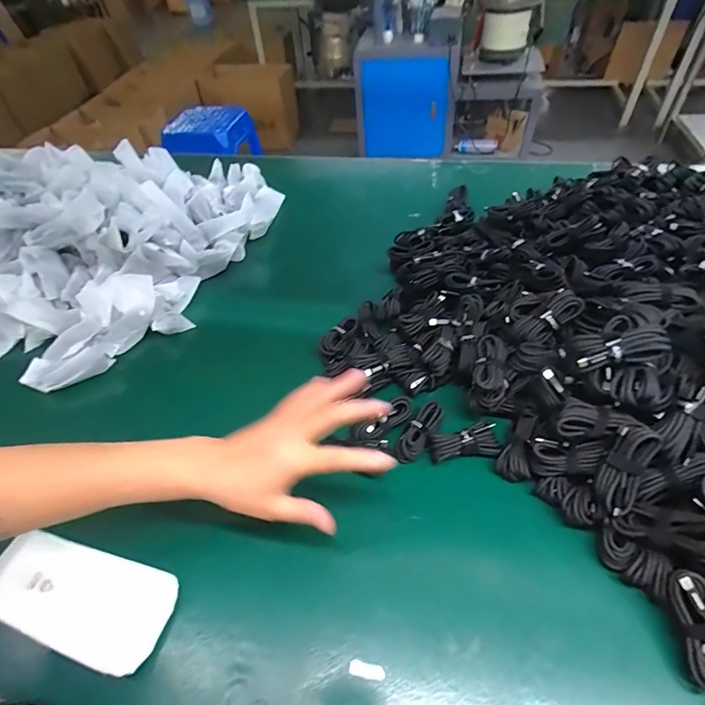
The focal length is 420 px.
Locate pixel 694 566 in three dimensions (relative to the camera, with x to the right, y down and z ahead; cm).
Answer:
(27.7, 17.3, 33.7)

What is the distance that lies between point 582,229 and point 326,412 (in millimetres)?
477

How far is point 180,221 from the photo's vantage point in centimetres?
72.8

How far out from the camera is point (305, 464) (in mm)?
353

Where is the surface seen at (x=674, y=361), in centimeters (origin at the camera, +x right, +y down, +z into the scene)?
(31.0, 0.9, 40.2)

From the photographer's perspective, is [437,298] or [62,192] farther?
[62,192]

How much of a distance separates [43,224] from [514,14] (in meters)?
2.131

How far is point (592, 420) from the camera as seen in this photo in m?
0.396

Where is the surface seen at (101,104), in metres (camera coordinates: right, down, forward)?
(-1.094, -1.082, 1.817)

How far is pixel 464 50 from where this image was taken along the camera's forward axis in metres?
2.038

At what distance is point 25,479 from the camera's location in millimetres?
324

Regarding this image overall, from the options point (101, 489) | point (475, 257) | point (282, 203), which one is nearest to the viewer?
point (101, 489)

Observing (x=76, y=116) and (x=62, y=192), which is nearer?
(x=62, y=192)

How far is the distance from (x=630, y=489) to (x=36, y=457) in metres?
0.506

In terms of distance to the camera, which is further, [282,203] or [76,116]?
[76,116]

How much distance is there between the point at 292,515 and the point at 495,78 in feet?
7.457

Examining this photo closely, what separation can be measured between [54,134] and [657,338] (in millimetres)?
2379

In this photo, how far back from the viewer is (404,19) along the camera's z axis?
1.983 metres

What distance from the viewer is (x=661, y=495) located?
385mm

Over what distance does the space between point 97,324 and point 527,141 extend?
7.203 feet

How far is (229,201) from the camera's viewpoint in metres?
0.806

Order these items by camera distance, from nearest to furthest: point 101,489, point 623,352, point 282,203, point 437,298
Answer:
point 101,489 < point 623,352 < point 437,298 < point 282,203

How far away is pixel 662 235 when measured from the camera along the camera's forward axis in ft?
1.876
